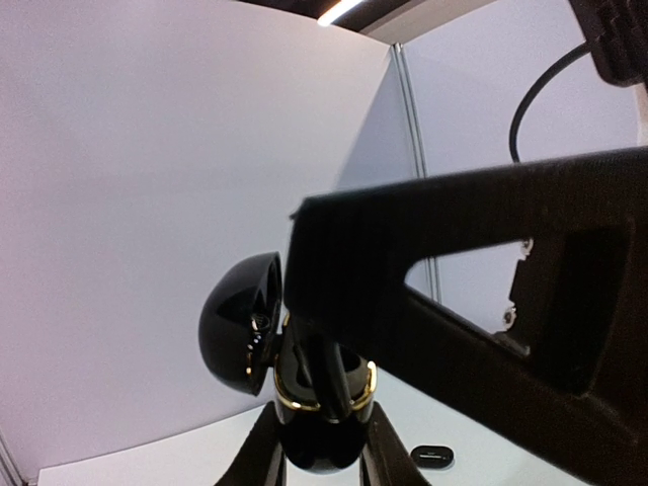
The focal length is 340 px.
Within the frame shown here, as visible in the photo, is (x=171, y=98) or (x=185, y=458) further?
(x=171, y=98)

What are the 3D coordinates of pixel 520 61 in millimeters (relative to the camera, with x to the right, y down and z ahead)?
(519, -459, 714)

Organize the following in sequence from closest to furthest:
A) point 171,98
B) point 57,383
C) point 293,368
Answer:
1. point 293,368
2. point 57,383
3. point 171,98

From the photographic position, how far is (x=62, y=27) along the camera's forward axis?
0.45 m

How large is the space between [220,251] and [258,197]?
0.463 feet

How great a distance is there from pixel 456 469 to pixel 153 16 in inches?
38.60

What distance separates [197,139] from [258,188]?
0.17 meters

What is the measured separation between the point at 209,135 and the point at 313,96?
0.970ft

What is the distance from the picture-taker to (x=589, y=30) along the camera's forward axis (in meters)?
0.07

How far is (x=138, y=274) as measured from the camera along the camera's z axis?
0.56m

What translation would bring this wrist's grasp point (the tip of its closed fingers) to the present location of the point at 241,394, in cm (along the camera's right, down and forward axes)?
(-17.0, 28.0, 58.0)

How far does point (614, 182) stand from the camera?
3.2 centimetres

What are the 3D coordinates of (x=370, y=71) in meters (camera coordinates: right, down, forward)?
(0.144, -0.491, 0.933)

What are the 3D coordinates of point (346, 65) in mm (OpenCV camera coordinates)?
(71, -479, 877)

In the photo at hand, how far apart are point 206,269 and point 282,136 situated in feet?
1.12

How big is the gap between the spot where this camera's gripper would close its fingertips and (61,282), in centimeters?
58.9

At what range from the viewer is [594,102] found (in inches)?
23.08

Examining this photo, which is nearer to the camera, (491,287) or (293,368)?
(293,368)

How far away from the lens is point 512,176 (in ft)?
0.12

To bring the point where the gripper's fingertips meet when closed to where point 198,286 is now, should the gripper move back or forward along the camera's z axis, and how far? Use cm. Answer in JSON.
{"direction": "forward", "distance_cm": 54.0}

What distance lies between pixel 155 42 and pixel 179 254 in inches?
17.16

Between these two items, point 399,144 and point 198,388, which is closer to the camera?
point 198,388

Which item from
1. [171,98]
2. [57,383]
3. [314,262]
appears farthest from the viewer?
[171,98]

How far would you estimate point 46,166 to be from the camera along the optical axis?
45.9 cm

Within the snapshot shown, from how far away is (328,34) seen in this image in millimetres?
838

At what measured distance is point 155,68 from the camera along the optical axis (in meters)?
0.57

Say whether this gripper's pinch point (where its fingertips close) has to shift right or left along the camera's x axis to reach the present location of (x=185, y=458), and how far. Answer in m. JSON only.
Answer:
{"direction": "left", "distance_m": 0.242}
